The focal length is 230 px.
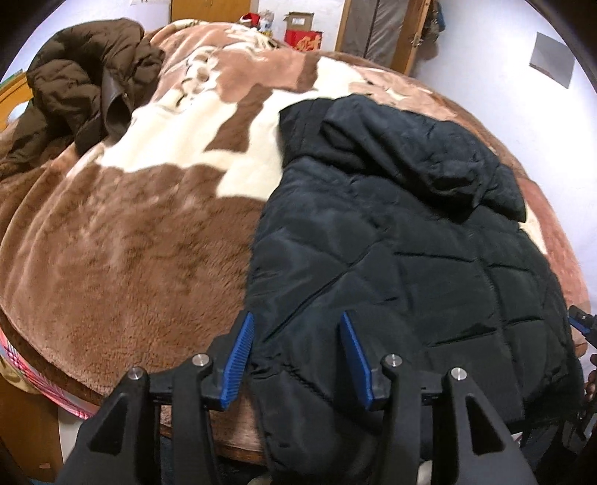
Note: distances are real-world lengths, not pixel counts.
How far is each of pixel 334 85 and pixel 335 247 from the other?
2.139ft

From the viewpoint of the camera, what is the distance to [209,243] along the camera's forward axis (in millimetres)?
202

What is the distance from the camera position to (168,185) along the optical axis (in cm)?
26.2

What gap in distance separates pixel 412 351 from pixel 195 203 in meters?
0.257

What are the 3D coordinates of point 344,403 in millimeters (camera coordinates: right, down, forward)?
(27, 82, 106)

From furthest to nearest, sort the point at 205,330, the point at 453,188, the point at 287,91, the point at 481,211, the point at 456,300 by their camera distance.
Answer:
the point at 287,91
the point at 481,211
the point at 453,188
the point at 456,300
the point at 205,330

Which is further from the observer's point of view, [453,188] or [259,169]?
[259,169]

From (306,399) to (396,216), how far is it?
0.631 feet

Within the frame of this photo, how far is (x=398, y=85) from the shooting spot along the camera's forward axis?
2.203 ft

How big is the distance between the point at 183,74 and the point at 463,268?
0.719 metres

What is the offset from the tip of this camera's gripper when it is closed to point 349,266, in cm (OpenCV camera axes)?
(4.0, -2.7, 3.8)

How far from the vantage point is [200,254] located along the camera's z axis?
7.56 inches

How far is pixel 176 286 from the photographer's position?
168mm

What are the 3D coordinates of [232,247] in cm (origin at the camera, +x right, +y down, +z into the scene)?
(-5.7, -0.7, 20.3)

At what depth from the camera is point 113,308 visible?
14.1 centimetres

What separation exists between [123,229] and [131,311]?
10.3 centimetres

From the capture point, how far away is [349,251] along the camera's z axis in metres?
0.175

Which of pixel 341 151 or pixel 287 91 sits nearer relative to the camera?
pixel 341 151

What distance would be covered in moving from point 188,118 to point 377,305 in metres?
0.447

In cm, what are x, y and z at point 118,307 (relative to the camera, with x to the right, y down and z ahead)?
(-14.4, 4.2, 14.3)

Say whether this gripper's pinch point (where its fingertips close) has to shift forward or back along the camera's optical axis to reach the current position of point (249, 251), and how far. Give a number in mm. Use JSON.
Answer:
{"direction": "forward", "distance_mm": 73}

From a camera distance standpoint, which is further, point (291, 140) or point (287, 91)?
point (287, 91)

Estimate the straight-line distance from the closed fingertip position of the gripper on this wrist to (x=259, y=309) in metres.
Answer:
0.024

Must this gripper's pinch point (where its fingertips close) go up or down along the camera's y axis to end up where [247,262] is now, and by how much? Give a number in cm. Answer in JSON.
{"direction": "up", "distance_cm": 2.9}

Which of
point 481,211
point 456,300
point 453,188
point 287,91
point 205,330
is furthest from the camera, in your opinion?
point 287,91

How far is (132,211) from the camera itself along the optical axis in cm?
21.6

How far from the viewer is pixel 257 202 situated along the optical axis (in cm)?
25.3
